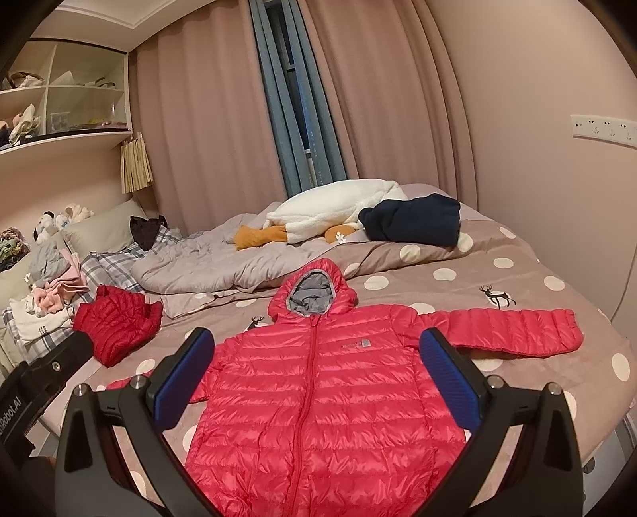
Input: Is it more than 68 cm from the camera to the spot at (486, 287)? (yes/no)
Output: no
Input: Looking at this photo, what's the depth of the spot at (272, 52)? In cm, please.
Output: 109.7 cm
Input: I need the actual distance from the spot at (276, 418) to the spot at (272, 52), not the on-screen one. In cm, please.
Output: 173.9 cm
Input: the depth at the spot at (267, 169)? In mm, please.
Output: 1438 mm
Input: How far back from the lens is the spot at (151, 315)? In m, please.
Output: 0.685 m
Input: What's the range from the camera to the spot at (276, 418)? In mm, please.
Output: 302 mm
